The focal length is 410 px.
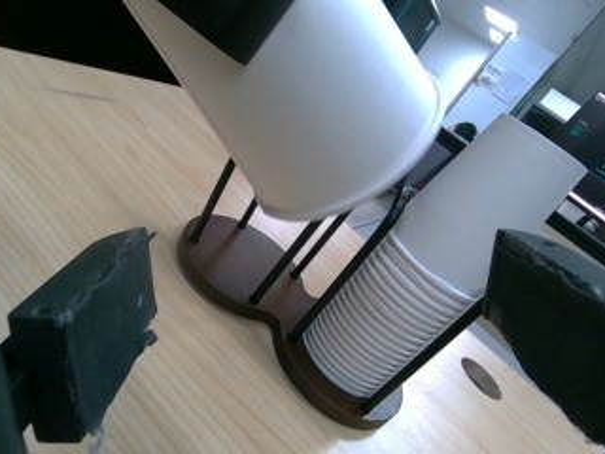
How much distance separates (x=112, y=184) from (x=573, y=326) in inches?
12.75

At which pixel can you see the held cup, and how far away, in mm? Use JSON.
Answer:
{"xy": [303, 104], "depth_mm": 112}

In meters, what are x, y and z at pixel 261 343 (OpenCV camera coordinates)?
(-0.028, 0.078, 0.275)

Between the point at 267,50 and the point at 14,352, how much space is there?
8.4cm

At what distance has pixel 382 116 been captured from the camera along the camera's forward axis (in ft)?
0.394

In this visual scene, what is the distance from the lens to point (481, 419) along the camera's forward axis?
0.362m

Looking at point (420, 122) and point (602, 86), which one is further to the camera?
point (602, 86)

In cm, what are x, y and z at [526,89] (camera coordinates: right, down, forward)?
(230.3, -141.2, 430.4)

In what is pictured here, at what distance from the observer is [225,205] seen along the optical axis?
400 mm

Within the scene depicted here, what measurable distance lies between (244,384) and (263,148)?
166mm

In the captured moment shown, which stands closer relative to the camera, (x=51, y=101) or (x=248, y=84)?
(x=248, y=84)

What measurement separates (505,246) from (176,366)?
0.193m

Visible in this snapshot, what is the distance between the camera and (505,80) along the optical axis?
436.8 centimetres

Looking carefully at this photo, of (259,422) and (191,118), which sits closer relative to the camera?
(259,422)

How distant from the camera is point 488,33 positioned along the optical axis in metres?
4.303

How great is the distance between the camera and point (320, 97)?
111 mm

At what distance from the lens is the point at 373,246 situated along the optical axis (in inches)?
9.48

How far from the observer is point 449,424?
32.7 centimetres

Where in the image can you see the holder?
(256, 275)
